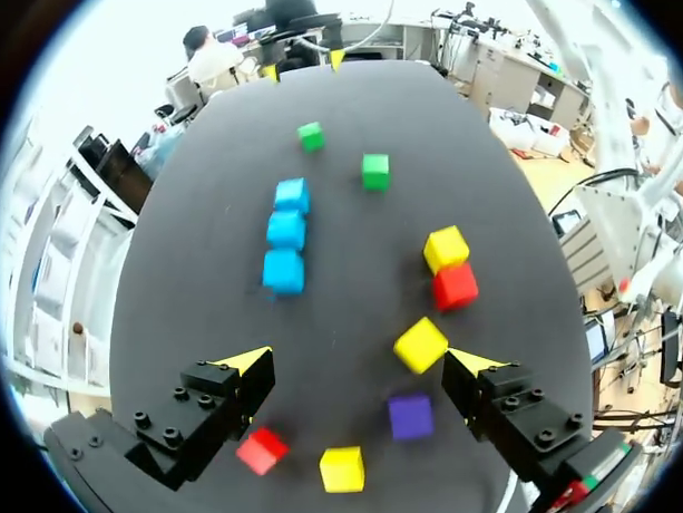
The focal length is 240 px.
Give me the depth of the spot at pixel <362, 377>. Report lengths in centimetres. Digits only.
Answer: 18.2
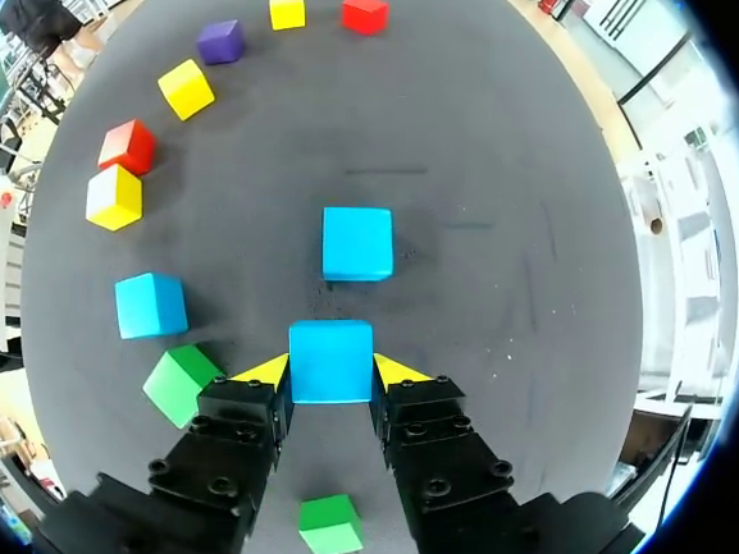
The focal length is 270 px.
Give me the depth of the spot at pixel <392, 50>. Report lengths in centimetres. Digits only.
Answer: 16.9
